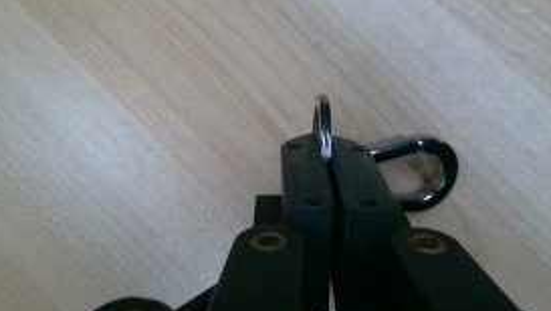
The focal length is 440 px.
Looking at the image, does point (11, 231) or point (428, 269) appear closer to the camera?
point (428, 269)

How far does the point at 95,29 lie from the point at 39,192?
5.6 centimetres

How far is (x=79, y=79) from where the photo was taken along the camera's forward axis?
14.4cm

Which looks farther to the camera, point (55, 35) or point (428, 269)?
point (55, 35)

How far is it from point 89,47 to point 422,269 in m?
0.13

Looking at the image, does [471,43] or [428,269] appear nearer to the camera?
[428,269]

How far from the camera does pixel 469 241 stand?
0.423 ft

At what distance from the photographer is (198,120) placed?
13.9cm

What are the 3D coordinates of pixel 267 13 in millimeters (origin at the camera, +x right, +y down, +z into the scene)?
(-2, -45, 140)

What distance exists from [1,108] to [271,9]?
0.10 meters

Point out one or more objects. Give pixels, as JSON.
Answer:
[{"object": "thin metal key ring", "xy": [321, 120]}]

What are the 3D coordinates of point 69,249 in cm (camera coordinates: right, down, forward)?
(-6.5, 3.0, 14.0)

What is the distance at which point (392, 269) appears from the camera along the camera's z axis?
7.2cm

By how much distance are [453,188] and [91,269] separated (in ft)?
0.38

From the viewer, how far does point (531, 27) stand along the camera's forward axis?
13.2 centimetres

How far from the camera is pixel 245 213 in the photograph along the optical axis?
0.14 metres

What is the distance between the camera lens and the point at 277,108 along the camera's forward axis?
0.450 feet

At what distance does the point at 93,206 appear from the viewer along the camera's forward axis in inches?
5.53
